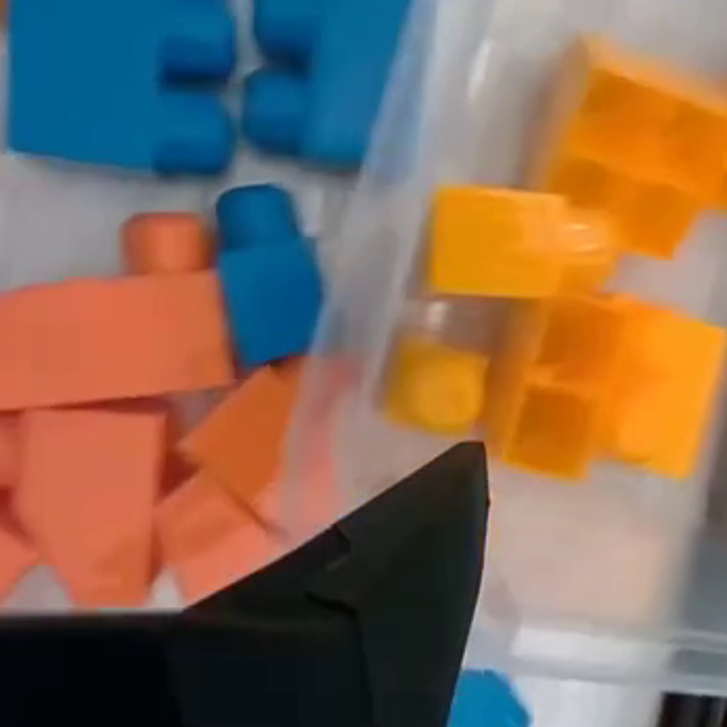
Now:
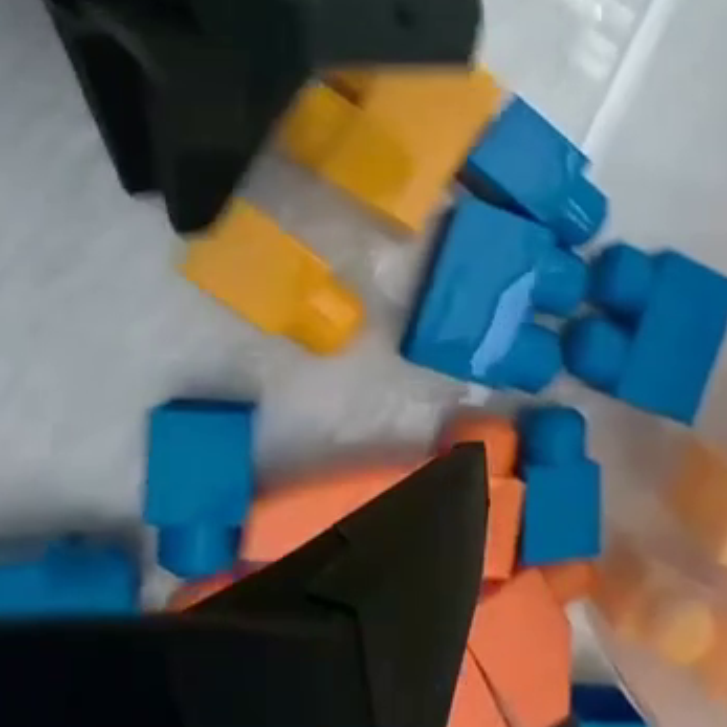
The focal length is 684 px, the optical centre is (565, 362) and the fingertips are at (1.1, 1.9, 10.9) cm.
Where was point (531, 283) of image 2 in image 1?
[157, 43]
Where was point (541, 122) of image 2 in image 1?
out of view
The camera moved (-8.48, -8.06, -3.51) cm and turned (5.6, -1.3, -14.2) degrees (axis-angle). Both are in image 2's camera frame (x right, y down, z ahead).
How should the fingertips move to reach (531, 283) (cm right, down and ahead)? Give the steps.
Same point in image 1: (157, 43)
Lens distortion: small
Without the rotation = (157, 43) rotated by (-5.6, 1.3, 14.2) degrees = (272, 42)
Shift in x = 272 − 531 = -259 px
Pixels from centre = 272 − 565 = -293 px
Depth = (focal length × move right − pixels from centre × move ahead) / shift = (684 × (-8.48) − (-293) × (-3.51)) / (-259) = (-5800.32 − 1028.43) / (-259) = -6828.75 / (-259) = 26.4 cm
Right of the camera = (x − centre x) × depth / focal length = (531 − 565) × 26.4 / 684 = -1.3 cm
Down from the camera = (y − centre y) × depth / focal length = (283 − 362) × 26.4 / 684 = -3.0 cm
Offset = (right, down, depth) − fingertips = (-1.3, -3.0, 26.4) − (1.1, 1.9, 10.9) = (-2.4, -4.9, 15.5) cm
Between the fingers? no
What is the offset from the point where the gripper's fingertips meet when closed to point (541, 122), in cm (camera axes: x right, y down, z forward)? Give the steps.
Same point in image 1: out of view, so can't triangulate
Estimated depth ≈ 25.2 cm
Right of the camera = (x − centre x) × depth / focal length = (541 − 565) × 25.2 / 684 = -0.9 cm
Down from the camera = (y − centre y) × depth / focal length = (122 − 362) × 25.2 / 684 = -8.8 cm
Offset = (right, down, depth) − fingertips = (-0.9, -8.8, 25.2) − (1.1, 1.9, 10.9) = (-2.0, -10.7, 14.3) cm
Between the fingers? no
